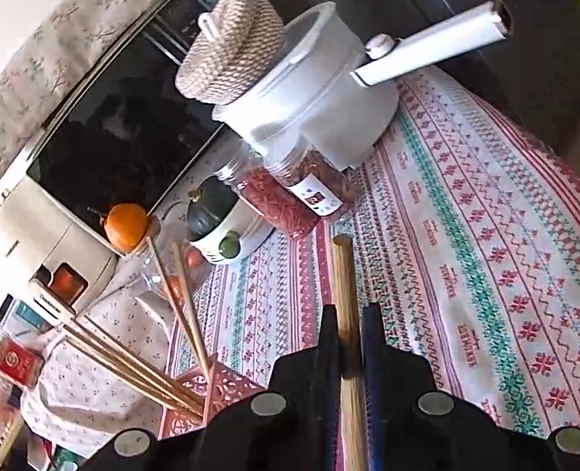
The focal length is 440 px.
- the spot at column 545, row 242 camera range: 12 in.
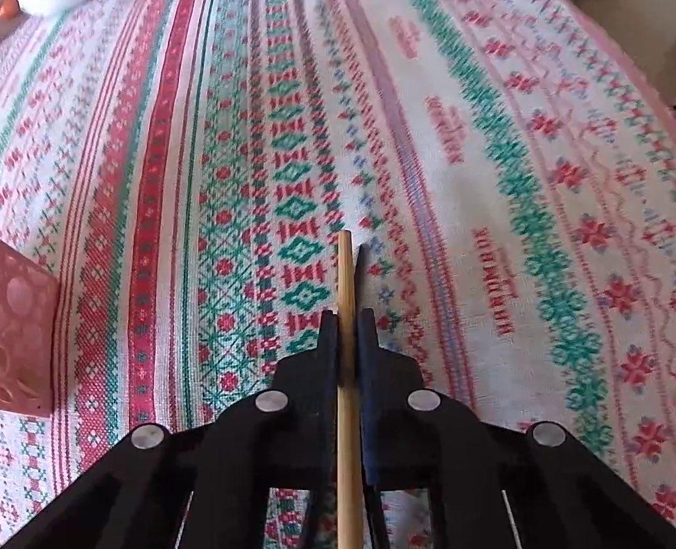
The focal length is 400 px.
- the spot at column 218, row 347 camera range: 5 in.
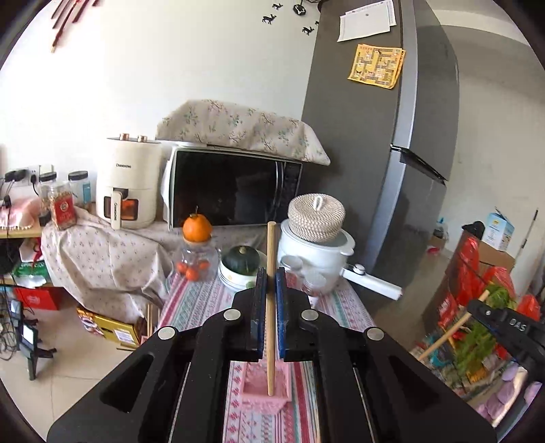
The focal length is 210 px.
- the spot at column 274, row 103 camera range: 36 in.
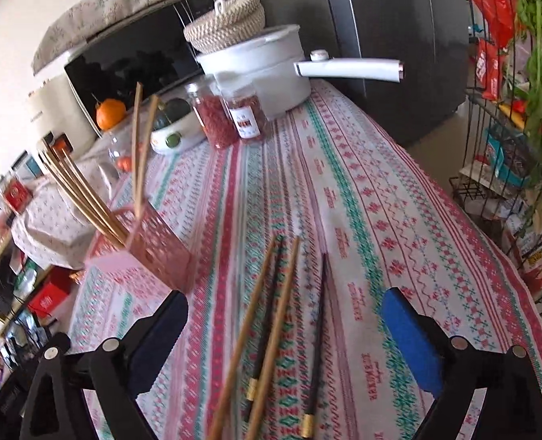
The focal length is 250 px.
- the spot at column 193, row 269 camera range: 11 in.
